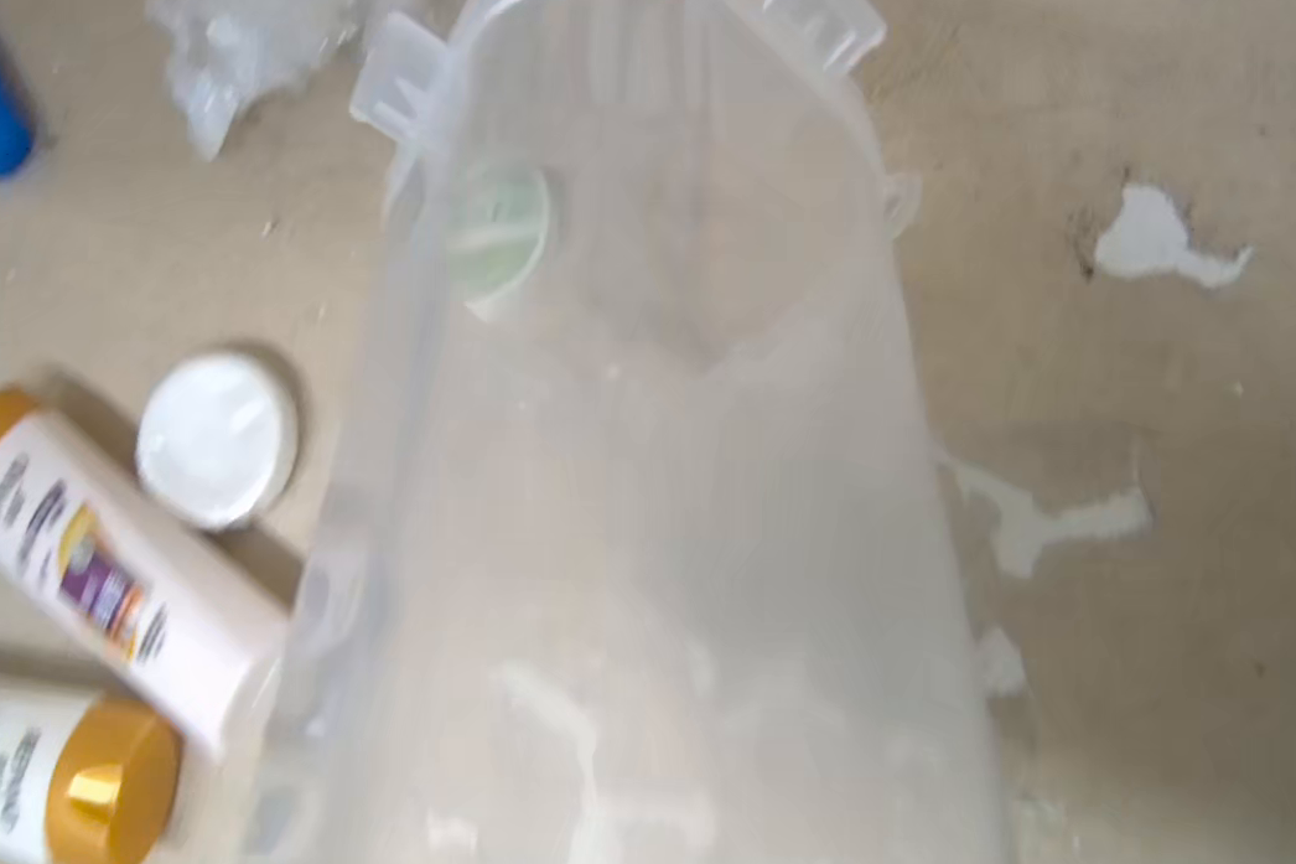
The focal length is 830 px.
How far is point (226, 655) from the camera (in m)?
0.211
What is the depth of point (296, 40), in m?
0.231
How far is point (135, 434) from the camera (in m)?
0.251
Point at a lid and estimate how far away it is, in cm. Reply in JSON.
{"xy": [222, 428], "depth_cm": 23.2}
